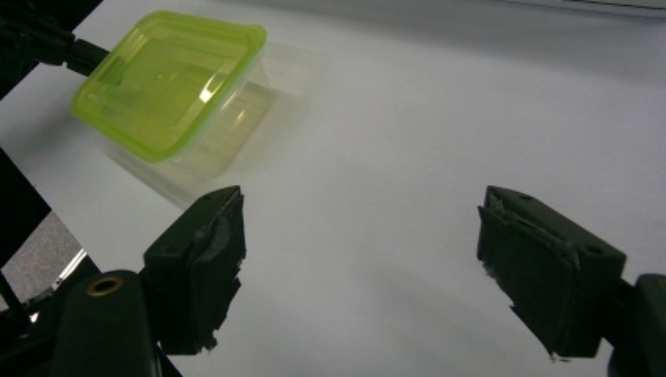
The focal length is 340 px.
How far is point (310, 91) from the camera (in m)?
0.252
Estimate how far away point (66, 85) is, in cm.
38.6
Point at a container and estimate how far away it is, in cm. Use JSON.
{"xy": [162, 98], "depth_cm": 23.1}
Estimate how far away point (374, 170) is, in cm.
20.5
